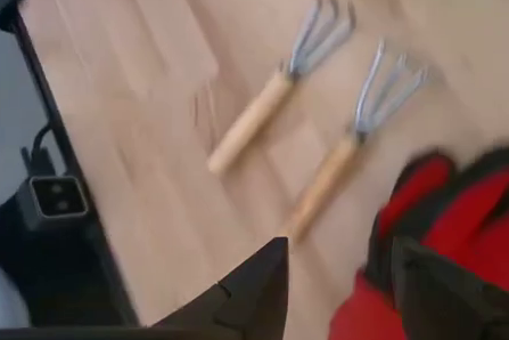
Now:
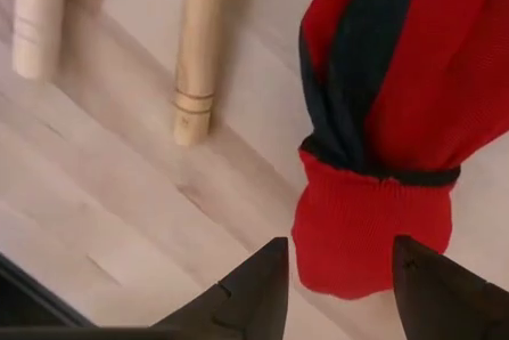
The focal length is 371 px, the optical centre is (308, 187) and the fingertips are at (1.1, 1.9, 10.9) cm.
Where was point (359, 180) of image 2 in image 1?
[385, 301]
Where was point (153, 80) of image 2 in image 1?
[280, 198]
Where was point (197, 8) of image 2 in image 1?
[328, 171]
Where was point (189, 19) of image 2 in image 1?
[319, 177]
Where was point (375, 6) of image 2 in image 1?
[417, 216]
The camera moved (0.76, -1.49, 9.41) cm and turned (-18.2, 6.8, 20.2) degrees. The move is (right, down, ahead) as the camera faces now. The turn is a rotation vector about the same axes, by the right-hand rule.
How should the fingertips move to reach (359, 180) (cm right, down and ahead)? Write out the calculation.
In image 1: (385, 301)
Lens distortion: small
With the camera's turn undone = (385, 301) rotated by (18.2, -6.8, -20.2) degrees = (351, 157)
Shift in y = 157 - 180 = -23 px
Pixels from centre = 157 - 187 = -30 px
Depth = (focal length * move down - pixels from centre * move ahead) / shift = (371 * (-1.49) - (-30) * 9.41) / (-23) = (-552.79 - (-282.3)) / (-23) = -270.49 / (-23) = 11.8 cm
Right of the camera = (x - centre x) * depth / focal length = (359 - 308) * 11.8 / 371 = 1.6 cm
Down from the camera = (y - centre y) * depth / focal length = (180 - 187) * 11.8 / 371 = -0.2 cm
From the fingertips = (right, down, depth) - fingertips = (1.6, -0.2, 11.8) - (1.1, 1.9, 10.9) = (0.5, -2.1, 0.9) cm
Would closing now pinch that exact spot? no
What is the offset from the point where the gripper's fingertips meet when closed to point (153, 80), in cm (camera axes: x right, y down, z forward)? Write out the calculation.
In image 1: (280, 198)
Lens distortion: small
With the camera's turn undone = (280, 198) rotated by (18.2, -6.8, -20.2) degrees = (218, 97)
Shift in x = 218 - 153 = 65 px
Pixels from centre = 218 - 308 = -90 px
Depth = (focal length * move right - pixels from centre * move ahead) / shift = (371 * 0.76 - (-90) * 9.41) / 65 = (281.96 - (-846.9)) / 65 = 1128.86 / 65 = 17.4 cm
Right of the camera = (x - centre x) * depth / focal length = (153 - 308) * 17.4 / 371 = -7.3 cm
Down from the camera = (y - centre y) * depth / focal length = (80 - 187) * 17.4 / 371 = -5.0 cm
From the fingertips = (right, down, depth) - fingertips = (-7.3, -5.0, 17.4) - (1.1, 1.9, 10.9) = (-8.4, -6.9, 6.5) cm
Would closing now pinch that exact spot? no
